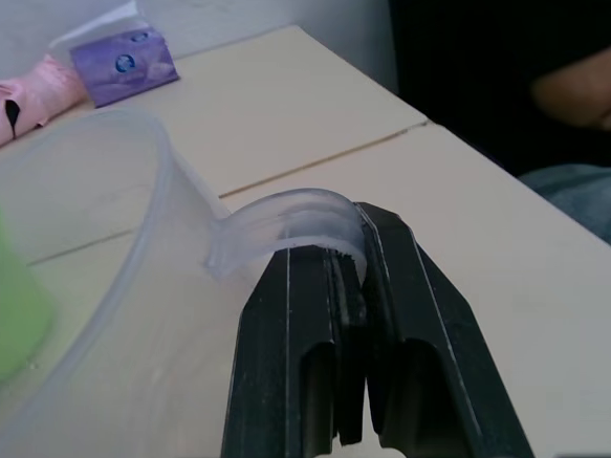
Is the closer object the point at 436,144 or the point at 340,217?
the point at 340,217

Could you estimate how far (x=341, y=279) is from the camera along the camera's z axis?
6.7cm

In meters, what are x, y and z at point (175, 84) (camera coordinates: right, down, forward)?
(-0.181, -0.201, 0.571)

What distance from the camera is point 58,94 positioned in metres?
0.527

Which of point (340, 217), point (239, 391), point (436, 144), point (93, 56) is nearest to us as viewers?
point (239, 391)

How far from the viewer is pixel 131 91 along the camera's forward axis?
0.557m

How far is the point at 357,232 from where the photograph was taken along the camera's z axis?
7.5 cm

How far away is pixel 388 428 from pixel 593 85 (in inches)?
19.84

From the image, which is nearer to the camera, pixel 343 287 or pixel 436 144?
pixel 343 287

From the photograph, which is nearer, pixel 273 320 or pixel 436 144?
pixel 273 320

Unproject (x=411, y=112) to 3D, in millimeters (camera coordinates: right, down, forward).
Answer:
(96, -106, 372)

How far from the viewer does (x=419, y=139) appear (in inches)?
12.82

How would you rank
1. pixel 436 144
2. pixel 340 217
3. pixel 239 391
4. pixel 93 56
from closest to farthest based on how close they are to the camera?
pixel 239 391, pixel 340 217, pixel 436 144, pixel 93 56

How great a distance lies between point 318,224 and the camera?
7.6 centimetres

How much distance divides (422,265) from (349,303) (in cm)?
1.4

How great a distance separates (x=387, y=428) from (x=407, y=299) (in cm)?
2.2

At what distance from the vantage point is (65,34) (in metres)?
0.583

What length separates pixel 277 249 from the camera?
74mm

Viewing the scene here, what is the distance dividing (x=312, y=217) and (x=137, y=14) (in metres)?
0.620

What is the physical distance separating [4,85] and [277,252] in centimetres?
58.3

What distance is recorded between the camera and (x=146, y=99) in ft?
1.798

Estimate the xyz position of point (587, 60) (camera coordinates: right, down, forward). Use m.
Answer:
(0.296, -0.177, 0.422)
